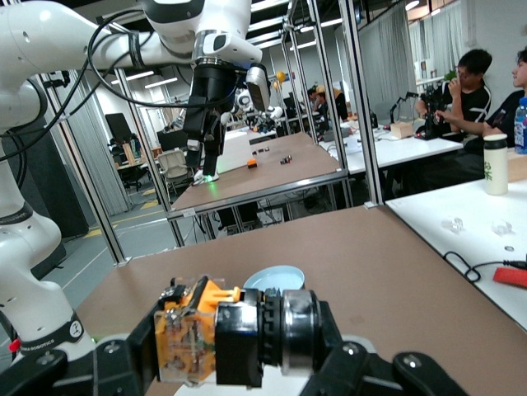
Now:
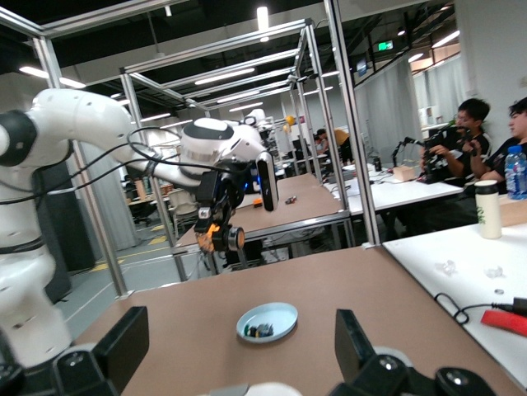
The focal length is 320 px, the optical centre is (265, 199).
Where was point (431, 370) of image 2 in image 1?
[446, 330]
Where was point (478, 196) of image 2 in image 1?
[486, 151]
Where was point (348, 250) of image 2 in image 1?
[351, 210]
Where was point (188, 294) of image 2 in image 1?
[187, 260]
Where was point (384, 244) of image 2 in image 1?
[387, 203]
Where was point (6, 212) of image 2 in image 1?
out of view
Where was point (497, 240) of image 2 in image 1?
[503, 196]
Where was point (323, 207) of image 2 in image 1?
[319, 166]
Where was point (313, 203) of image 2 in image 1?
[309, 162]
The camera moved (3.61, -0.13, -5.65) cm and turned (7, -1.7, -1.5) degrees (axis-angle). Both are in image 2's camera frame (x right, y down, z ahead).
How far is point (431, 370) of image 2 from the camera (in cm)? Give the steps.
Same point in image 1: (446, 330)
Lens distortion: small
With the camera's turn undone = (446, 330) rotated by (-7, 1.7, 1.5) degrees = (466, 387)
Shift in x = 466 − 431 = 35 px
Pixels from centre = 466 − 265 = 201 px
Depth = (focal length × move right − pixels from centre × move ahead) ÷ shift = (320 × 3.61 − 201 × (-5.65)) ÷ 35 = (1155.2 − (-1135.65)) ÷ 35 = 2290.85 ÷ 35 = 65.5 cm
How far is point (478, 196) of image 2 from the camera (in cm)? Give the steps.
Same point in image 1: (486, 151)
Lens distortion: small
With the camera's turn undone = (486, 151) rotated by (-7, 1.7, 1.5) degrees = (499, 196)
Shift in x = 499 − 478 = 21 px
Pixels from centre = 499 − 265 = 234 px
Depth = (focal length × move right − pixels from centre × move ahead) ÷ shift = (320 × 3.61 − 234 × (-5.65)) ÷ 21 = (1155.2 − (-1322.1)) ÷ 21 = 2477.3 ÷ 21 = 118.0 cm
